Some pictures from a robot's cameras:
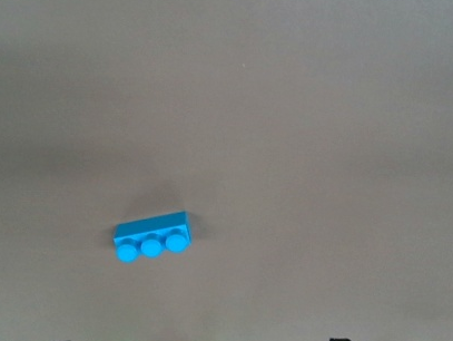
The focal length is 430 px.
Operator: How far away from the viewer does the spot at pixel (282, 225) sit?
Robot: 60.3 cm
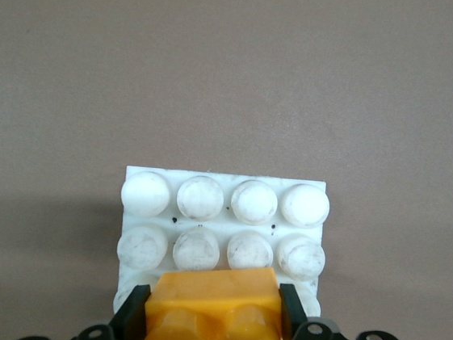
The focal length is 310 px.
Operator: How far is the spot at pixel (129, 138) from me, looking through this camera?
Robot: 20.0 cm
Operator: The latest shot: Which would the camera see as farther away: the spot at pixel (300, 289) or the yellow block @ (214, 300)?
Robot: the spot at pixel (300, 289)
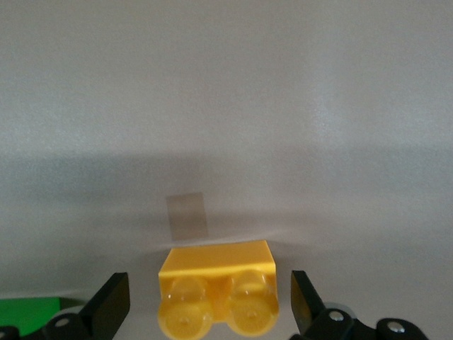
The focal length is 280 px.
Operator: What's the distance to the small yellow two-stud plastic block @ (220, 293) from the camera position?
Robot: 14.3 cm
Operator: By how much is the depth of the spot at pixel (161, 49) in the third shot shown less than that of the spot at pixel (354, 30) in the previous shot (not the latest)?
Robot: 3.8 cm
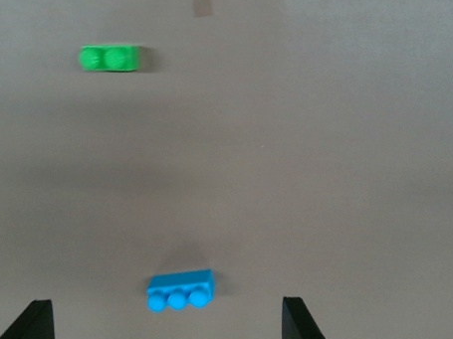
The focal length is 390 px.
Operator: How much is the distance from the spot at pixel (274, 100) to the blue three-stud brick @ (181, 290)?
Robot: 29.9 cm
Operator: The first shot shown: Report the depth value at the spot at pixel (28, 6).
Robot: 46.7 cm
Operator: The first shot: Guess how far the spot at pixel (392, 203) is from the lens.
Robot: 60.5 cm
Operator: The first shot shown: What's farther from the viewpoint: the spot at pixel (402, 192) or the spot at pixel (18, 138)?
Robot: the spot at pixel (402, 192)
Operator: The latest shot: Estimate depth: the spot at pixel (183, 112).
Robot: 52.2 cm
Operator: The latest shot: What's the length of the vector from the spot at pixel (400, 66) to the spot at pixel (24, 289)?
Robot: 65.7 cm
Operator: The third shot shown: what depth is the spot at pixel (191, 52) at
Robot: 16.9 cm
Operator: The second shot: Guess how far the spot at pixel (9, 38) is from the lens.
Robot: 19.7 cm
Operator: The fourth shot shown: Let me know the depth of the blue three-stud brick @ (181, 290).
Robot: 55.9 cm
